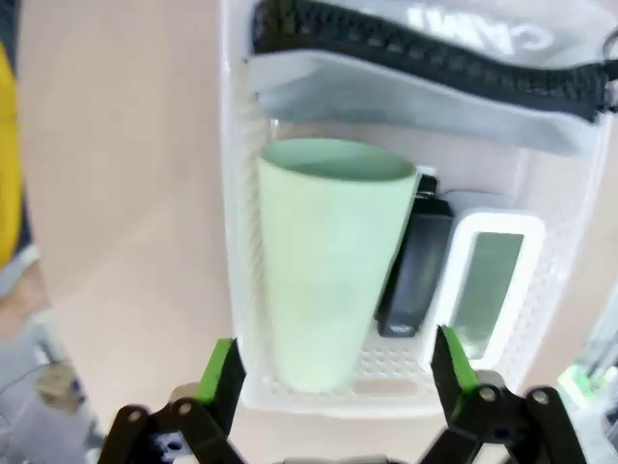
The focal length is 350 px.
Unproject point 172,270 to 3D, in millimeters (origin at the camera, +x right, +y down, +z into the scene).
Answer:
(-117, 28, 283)

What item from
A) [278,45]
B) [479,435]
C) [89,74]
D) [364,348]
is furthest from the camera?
[364,348]

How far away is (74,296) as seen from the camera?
30.1 centimetres

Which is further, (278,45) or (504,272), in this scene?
(504,272)

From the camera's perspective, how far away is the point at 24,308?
31.0 centimetres

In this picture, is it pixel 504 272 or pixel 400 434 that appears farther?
pixel 400 434

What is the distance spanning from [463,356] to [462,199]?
15.7 centimetres

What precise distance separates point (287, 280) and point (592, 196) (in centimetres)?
27.7

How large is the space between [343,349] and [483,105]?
0.165 meters

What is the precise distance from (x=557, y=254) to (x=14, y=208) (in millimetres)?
537

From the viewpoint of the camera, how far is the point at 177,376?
0.335m

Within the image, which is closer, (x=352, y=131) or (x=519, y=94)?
(x=519, y=94)

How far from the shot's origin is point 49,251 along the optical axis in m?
0.282

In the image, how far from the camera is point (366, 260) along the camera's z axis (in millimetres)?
180

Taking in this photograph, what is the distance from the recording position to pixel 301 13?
4.53 inches

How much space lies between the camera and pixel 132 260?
0.922ft

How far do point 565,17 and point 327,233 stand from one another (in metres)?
0.223

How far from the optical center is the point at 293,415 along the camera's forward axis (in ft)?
1.148

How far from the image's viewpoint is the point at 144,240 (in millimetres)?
272

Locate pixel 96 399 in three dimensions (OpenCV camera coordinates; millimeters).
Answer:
(-282, 215, 368)

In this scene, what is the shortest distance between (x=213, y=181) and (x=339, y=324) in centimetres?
13.7

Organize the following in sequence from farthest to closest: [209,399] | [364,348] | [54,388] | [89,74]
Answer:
[54,388] → [364,348] → [89,74] → [209,399]

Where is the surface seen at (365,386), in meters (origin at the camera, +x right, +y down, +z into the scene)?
(0.053, 0.142, 0.311)
